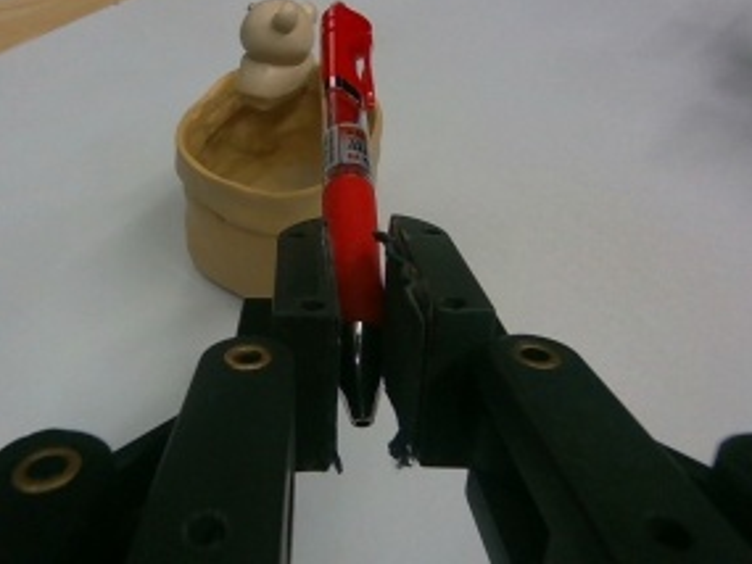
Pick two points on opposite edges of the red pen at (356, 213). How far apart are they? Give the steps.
True span ≈ 1.0 cm
Opposite edges: (323, 215), (376, 213)
Span in the image = √((376 - 323)² + (215 - 213)²) = 53 px
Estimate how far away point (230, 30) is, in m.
0.376
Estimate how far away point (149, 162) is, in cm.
30.1
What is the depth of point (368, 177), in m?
0.119
